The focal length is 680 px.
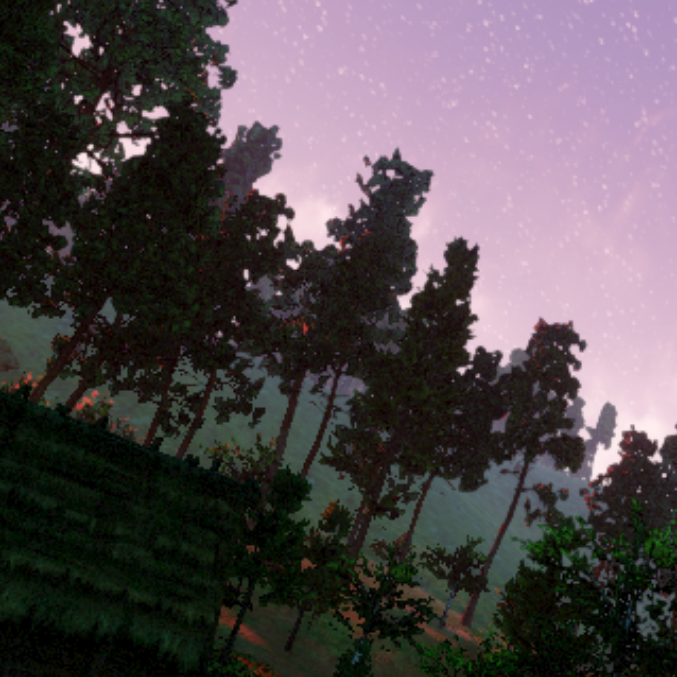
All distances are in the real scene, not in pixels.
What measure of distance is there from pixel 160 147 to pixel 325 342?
18.3m

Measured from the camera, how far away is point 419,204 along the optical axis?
73.6 metres

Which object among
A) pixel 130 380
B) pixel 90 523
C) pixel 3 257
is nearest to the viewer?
pixel 90 523

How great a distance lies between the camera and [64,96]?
53980 mm

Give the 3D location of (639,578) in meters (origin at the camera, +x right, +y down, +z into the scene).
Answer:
(14.89, 11.90, 31.28)

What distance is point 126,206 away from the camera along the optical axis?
147 feet

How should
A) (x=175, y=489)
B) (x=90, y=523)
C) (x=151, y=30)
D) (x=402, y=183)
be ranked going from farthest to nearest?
(x=402, y=183) → (x=151, y=30) → (x=175, y=489) → (x=90, y=523)

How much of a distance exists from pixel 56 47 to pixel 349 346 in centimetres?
3282

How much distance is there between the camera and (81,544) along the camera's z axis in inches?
748

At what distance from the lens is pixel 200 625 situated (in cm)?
1854

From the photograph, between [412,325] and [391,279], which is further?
[391,279]

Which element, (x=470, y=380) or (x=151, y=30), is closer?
(x=151, y=30)

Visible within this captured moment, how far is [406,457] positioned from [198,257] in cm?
2266

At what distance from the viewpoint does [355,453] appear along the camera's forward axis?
64.0 m

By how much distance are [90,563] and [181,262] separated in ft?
102

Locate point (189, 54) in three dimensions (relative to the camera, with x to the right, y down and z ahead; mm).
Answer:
(-13407, -26943, 68594)

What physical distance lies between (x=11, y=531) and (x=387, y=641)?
34.3 meters

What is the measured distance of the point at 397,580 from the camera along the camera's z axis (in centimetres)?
3516

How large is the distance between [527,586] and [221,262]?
32548 mm

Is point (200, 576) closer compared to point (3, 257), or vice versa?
point (200, 576)

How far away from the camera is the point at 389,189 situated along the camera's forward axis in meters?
72.4

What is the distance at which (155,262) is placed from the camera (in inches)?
1841

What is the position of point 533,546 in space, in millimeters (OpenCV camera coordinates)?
(10404, 11049, 34517)
